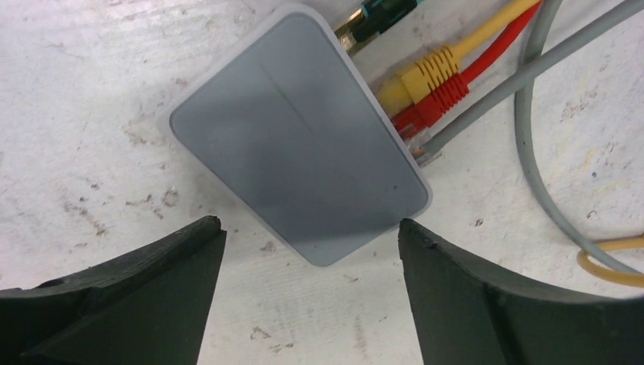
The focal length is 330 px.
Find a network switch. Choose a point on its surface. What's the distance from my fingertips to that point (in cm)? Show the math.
Where the fingertips would meet: pixel (308, 224), depth: about 14.9 cm
Network switch: pixel (293, 149), depth: about 13.0 cm
Ahead = object depth - fingertip depth = 13.0 - 14.9 = -1.9 cm
Right of the fingertips: about -0.5 cm
Down from the fingertips: about -3.1 cm
Straight-line distance = sqrt(ahead^2 + right^2 + down^2) = sqrt((-1.9)^2 + (-0.5)^2 + (-3.1)^2) = 3.7 cm
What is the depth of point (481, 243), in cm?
20.4
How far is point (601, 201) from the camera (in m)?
0.201
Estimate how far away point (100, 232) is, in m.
0.159
